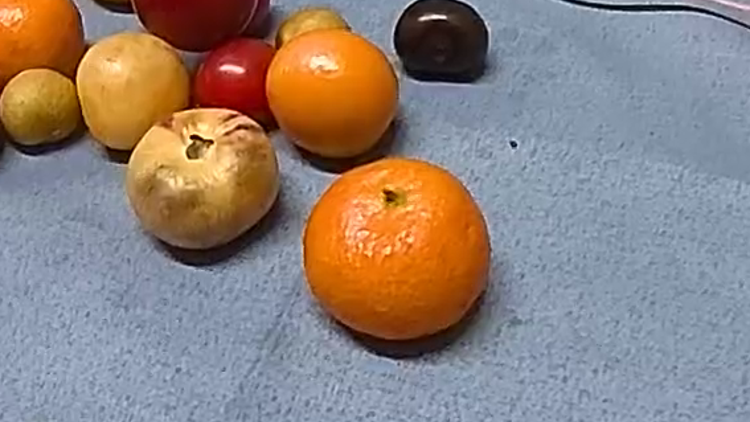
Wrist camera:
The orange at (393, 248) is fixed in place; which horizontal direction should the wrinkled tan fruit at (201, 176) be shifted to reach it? right
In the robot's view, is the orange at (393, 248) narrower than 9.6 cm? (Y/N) Y
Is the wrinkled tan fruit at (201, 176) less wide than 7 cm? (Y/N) Y
